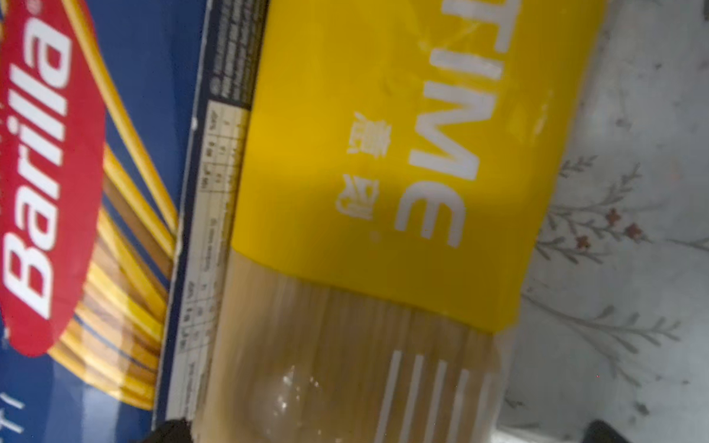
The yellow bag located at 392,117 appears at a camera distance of 3.4 in.
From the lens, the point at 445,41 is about 3.2 in away.
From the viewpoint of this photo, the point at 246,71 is 4.0 in away.
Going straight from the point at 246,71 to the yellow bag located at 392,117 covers 1.6 in.
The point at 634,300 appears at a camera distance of 4.1 in.
